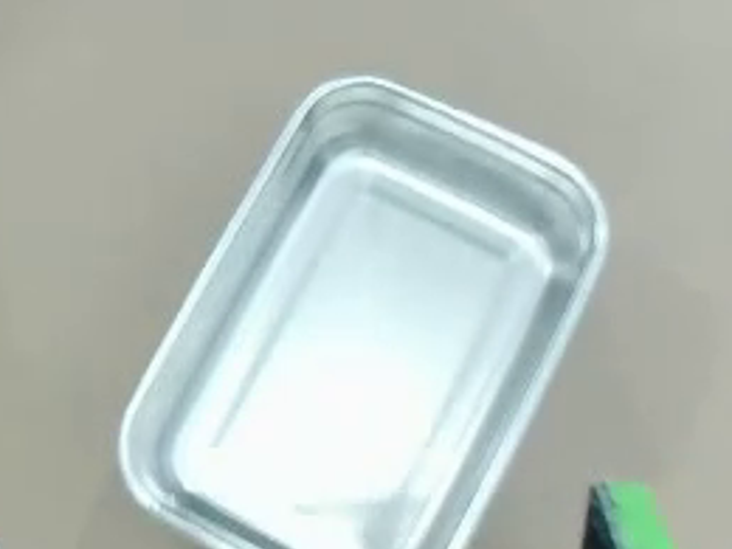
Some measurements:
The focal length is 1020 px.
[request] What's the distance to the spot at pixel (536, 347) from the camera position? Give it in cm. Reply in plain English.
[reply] It's 40.6 cm away.
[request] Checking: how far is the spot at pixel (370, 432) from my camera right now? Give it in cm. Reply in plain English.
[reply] The depth is 40.8 cm.
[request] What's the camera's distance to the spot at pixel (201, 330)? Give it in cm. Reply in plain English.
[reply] That's 38.5 cm.
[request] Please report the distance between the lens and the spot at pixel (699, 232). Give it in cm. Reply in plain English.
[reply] Looks like 43.3 cm.
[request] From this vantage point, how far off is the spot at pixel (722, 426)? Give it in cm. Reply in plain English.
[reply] 41.4 cm from the camera.
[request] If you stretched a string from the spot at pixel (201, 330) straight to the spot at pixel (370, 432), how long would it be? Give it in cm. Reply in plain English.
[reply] About 8.0 cm, straight-line.
